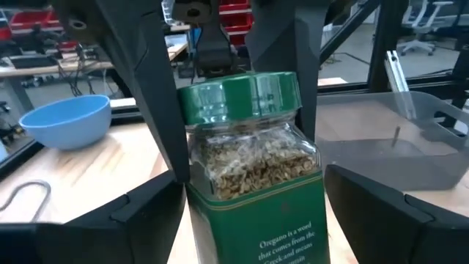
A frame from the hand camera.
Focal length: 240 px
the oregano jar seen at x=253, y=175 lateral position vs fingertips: left: 5 mm
